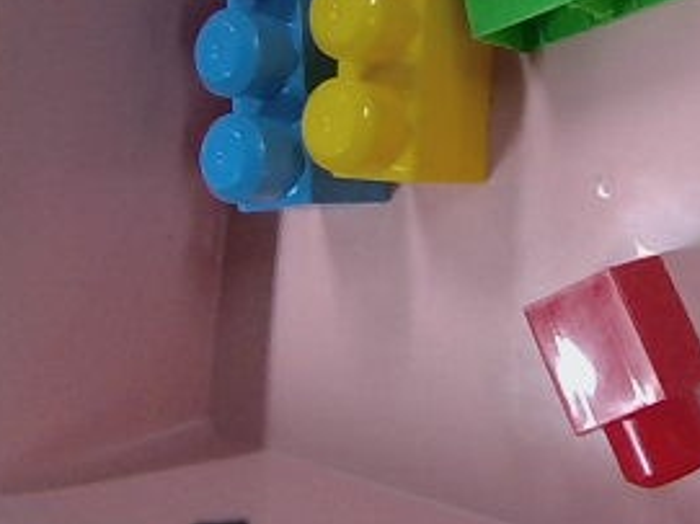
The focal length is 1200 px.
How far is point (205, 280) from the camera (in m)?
0.425
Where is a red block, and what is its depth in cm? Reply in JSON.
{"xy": [626, 357], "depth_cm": 31.8}
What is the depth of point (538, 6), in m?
0.335
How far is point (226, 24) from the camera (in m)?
0.356
